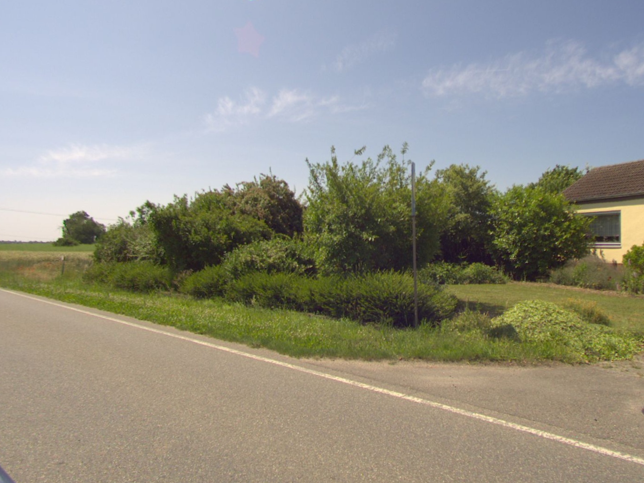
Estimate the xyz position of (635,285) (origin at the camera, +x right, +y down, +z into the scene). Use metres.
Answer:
(11.16, 1.51, 15.87)

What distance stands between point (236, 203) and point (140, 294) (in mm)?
4667

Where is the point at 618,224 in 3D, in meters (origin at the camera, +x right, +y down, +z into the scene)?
(13.20, -0.76, 19.87)

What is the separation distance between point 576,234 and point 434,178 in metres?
11.5

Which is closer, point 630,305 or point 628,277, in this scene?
point 630,305

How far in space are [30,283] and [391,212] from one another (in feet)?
53.7

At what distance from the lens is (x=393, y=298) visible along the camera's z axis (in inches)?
311

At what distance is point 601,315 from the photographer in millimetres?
7560

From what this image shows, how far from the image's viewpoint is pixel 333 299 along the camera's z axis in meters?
8.79

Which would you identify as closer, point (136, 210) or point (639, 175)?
point (136, 210)

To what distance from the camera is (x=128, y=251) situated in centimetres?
1969

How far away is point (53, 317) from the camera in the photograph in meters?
10.4

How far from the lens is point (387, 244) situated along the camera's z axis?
9.99 m

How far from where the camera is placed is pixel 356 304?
8.44 m

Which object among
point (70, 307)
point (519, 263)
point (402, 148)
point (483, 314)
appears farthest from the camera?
point (519, 263)

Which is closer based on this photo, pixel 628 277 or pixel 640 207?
pixel 628 277

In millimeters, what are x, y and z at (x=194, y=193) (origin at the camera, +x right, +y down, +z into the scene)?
(-5158, -1898, 19353)

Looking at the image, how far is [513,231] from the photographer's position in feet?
64.8

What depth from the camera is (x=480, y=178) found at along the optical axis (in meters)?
24.8

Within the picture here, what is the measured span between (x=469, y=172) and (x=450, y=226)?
582 inches

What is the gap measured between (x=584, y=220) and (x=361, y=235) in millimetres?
13522

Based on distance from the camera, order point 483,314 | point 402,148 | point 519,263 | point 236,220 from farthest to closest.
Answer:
point 519,263
point 236,220
point 402,148
point 483,314

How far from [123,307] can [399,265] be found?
6529 millimetres
